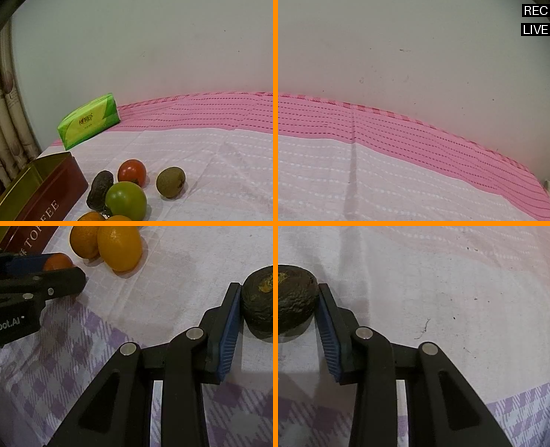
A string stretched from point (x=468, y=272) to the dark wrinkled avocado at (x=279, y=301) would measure 6 in.
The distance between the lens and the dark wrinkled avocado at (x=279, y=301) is 4 in.
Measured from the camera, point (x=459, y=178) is 8 in away.
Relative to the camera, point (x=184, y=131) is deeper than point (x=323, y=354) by 7 in.
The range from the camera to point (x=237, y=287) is 4 in.
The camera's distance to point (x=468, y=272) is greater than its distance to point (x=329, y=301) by 1 in.
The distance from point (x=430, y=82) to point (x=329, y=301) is 15 in.
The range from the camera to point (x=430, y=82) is 10 in.
